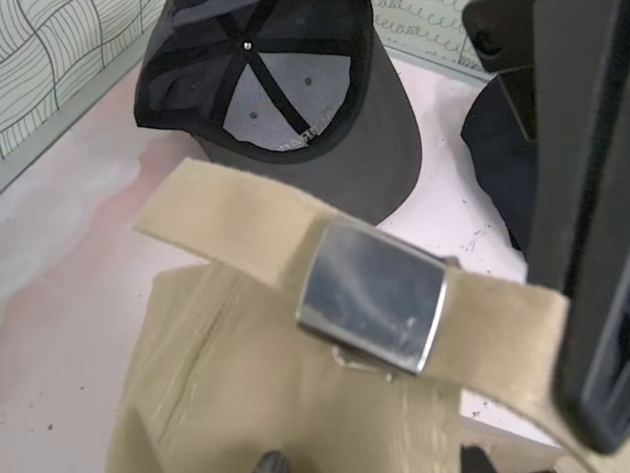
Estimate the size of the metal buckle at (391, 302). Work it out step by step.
Physical span ≈ 2.2 cm
Edges: (311, 267), (438, 323)
Span in pixels = √((438 - 311)² + (323 - 267)²) = 139 px
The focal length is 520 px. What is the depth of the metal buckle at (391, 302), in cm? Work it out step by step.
Depth = focal length × physical span / span in pixels = 520 × 2.2 / 139 = 8.2 cm
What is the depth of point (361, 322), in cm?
8.0
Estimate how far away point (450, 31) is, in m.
0.669
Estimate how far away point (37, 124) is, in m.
0.483
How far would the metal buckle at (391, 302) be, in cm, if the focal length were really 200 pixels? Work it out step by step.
Depth = focal length × physical span / span in pixels = 200 × 2.2 / 139 = 3.2 cm
